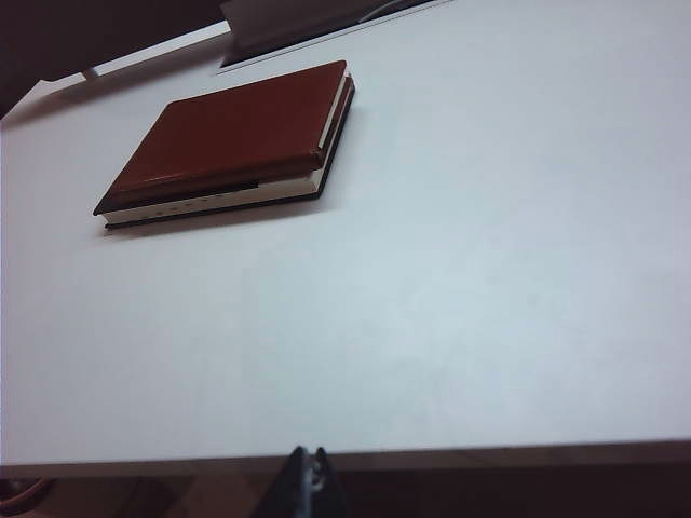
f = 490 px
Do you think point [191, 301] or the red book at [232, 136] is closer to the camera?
That would be point [191, 301].

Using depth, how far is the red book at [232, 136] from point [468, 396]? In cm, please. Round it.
Straight line: 32 cm.

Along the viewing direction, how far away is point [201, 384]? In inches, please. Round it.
The camera is 13 in from point [201, 384].

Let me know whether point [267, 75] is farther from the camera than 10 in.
Yes.

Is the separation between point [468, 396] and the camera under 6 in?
No.

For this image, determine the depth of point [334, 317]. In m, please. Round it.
The camera is 0.33 m from point [334, 317].

